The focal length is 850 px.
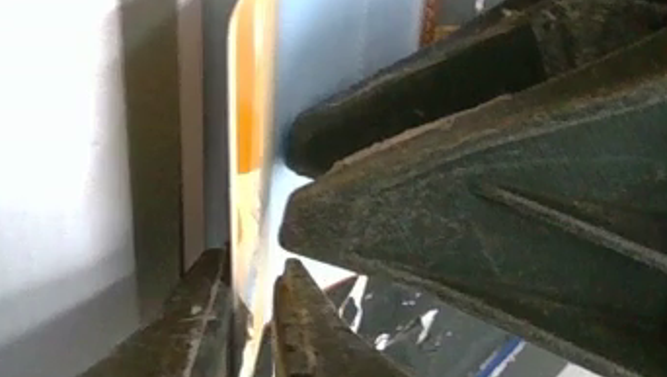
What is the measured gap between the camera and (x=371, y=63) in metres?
0.188

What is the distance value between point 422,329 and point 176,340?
0.199 meters

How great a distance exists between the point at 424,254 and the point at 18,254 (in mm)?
69

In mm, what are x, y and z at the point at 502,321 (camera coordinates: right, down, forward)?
(29, 23, 152)

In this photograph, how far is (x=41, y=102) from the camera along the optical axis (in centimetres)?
11.8

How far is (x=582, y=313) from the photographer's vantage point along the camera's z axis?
0.507 feet

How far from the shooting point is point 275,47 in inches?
6.40

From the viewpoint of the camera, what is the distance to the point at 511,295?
15.4 centimetres

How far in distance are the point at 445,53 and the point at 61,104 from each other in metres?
0.079

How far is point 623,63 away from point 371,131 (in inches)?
2.22

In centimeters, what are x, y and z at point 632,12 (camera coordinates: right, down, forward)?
(5.6, -3.3, 16.4)

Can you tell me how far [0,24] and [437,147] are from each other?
0.232ft

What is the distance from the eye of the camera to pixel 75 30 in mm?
118

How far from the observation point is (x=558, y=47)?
6.51 inches

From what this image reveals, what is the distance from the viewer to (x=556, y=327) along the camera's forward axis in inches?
5.97

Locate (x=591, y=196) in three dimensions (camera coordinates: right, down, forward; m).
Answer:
(0.042, 0.001, 0.143)

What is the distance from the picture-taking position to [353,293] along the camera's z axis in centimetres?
24.0

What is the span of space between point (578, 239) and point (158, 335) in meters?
0.079
